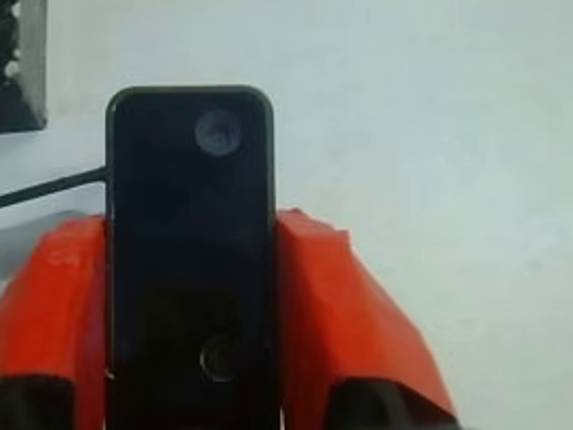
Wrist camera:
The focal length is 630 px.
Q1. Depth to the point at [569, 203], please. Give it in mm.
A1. 174 millimetres

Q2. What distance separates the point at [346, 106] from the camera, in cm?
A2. 18.2 centimetres

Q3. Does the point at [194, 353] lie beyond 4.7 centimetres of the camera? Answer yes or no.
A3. yes

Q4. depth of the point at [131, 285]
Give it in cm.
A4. 10.4 centimetres

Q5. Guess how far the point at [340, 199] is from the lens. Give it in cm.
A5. 16.9 centimetres

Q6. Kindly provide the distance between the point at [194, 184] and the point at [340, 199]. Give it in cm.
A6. 6.8 centimetres

